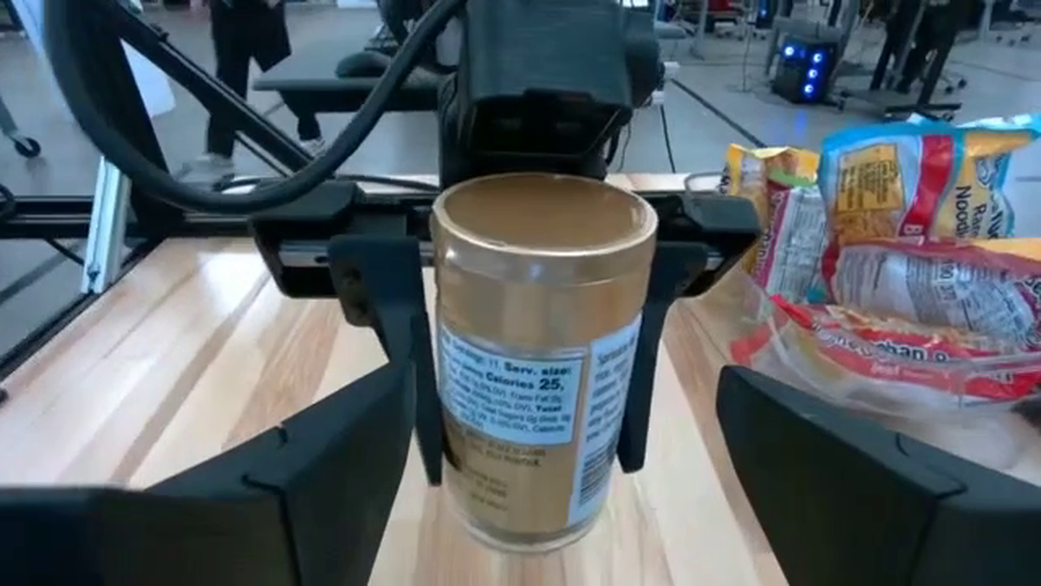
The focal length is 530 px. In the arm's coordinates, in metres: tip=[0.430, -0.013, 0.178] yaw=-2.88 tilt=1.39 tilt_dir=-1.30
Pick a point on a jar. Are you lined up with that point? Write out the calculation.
Jar: at (542, 350)
Where the gripper would land, going straight down: below the image
Offset right in the image ≈ -0.005 m
Offset up in the image ≈ 0.021 m
Image right, in the arm's axes = (cos(yaw), sin(yaw)) = (cos(-2.88), sin(-2.88)) = (-0.966, -0.259)
Image up, in the arm's axes = (-sin(yaw), cos(yaw)) = (0.259, -0.966)
Move = offset right * image right + offset up * image up = -0.005 * (-0.966, -0.259) + 0.021 * (0.259, -0.966) = (0.010, -0.019) m
Target = tip + move = (0.430, -0.013) + (0.010, -0.019) = (0.440, -0.032) m
Length of the move = sqrt(0.010^2 + (-0.019)^2) = 0.021 m
Lined up (within 0.02 m)? 0.021 >= 0.02, so no
